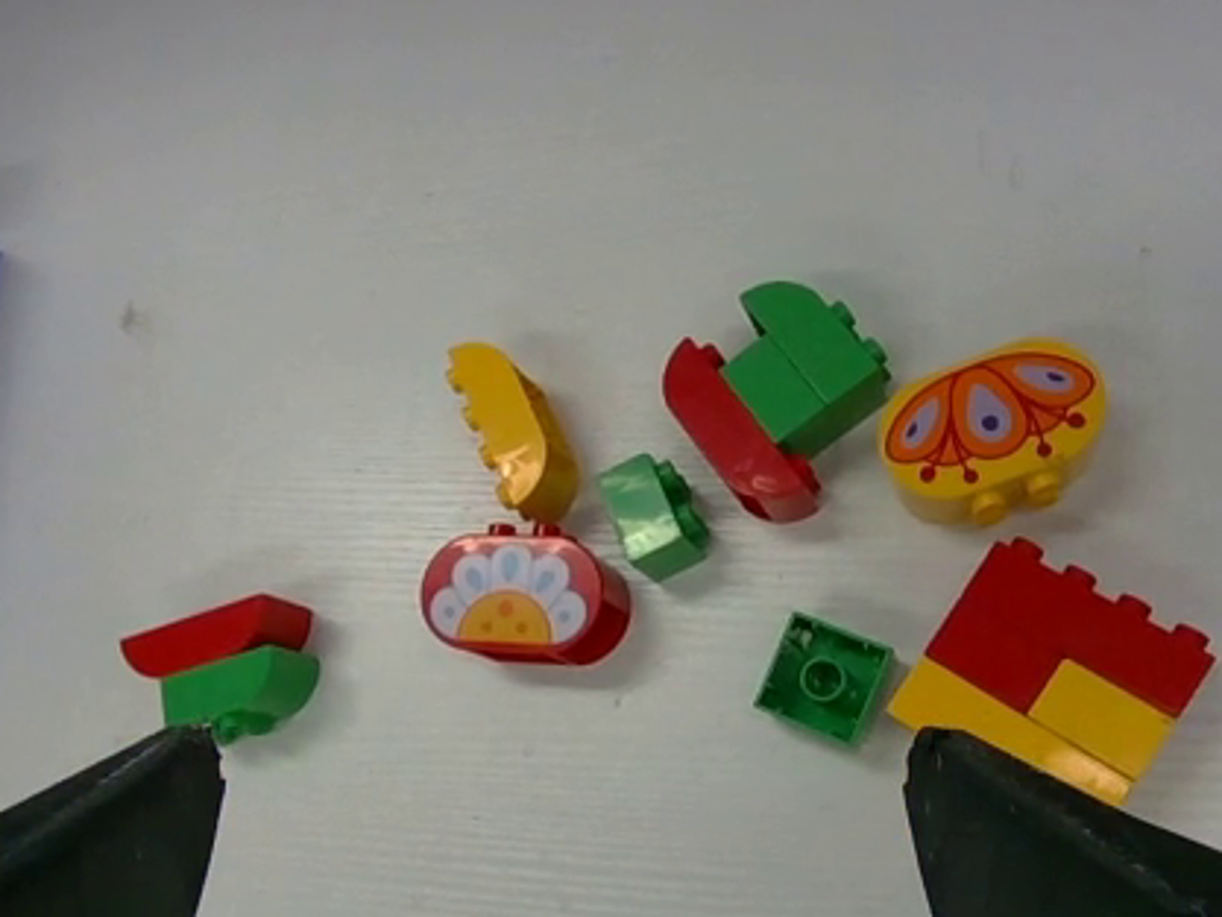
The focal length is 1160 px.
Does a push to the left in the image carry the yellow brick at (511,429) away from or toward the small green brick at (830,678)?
away from

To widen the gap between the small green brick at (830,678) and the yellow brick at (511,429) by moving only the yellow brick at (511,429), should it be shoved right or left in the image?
left

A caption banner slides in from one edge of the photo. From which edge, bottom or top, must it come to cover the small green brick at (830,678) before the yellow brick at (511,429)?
bottom

